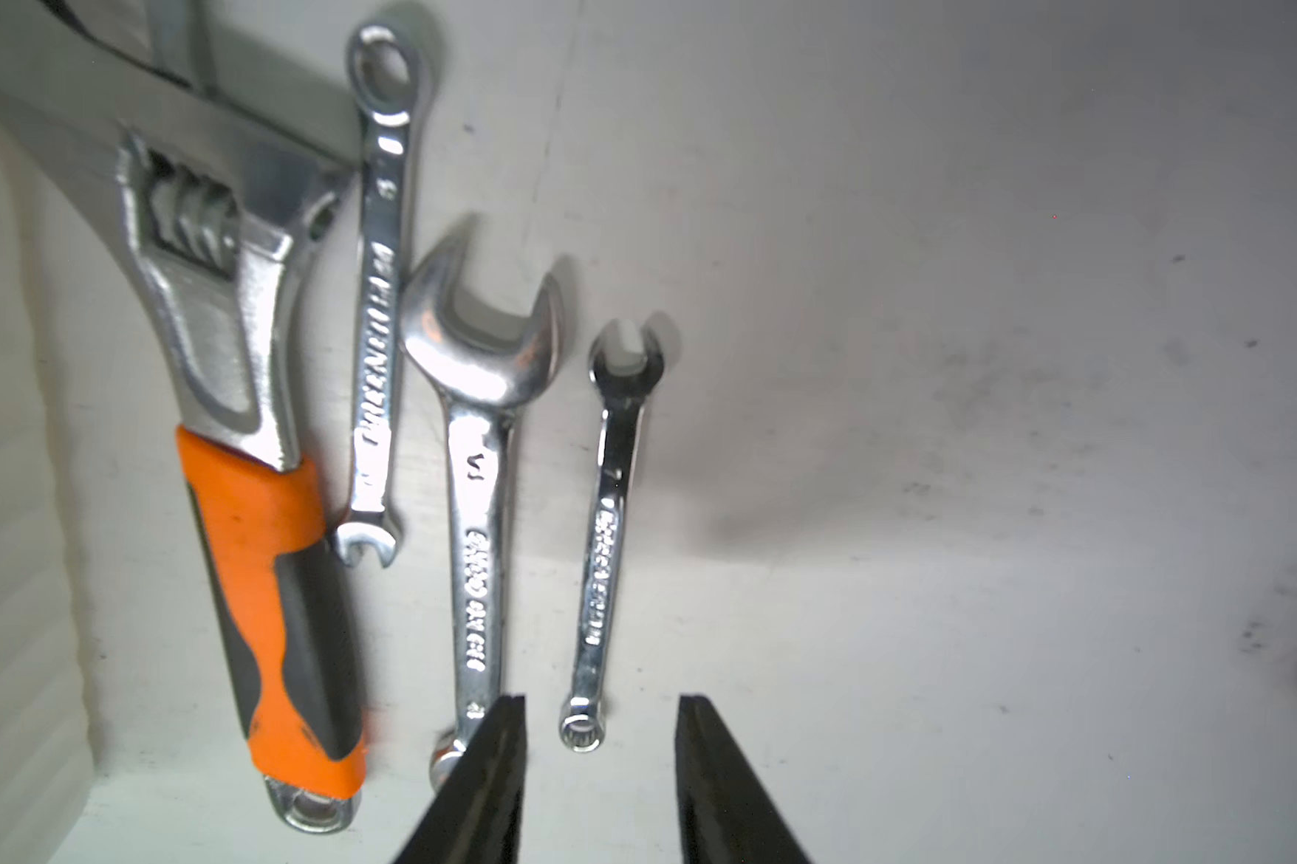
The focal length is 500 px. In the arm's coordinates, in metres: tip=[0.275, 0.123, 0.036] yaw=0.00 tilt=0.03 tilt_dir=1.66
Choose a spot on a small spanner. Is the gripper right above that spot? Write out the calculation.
Small spanner: pixel (608, 529)
Where the gripper would land: (589, 610)
Gap right in the picture: about 0.004 m
Gap up in the picture: about 0.022 m
Picture right, in the arm's axes = (cos(yaw), sin(yaw)) = (cos(0.00), sin(0.00)) = (1.000, 0.000)
Picture up, in the arm's axes = (-sin(yaw), cos(yaw)) = (0.000, 1.000)
Move = gap right * picture right + gap up * picture up = 0.004 * (1.000, 0.000) + 0.022 * (0.000, 1.000) = (0.004, 0.022) m
Goal = tip + move = (0.275, 0.123) + (0.004, 0.022) = (0.279, 0.145) m
Distance to move = sqrt(0.004^2 + 0.022^2) = 0.022 m
Lined up (within 0.02 m)? 0.022 >= 0.02, so no
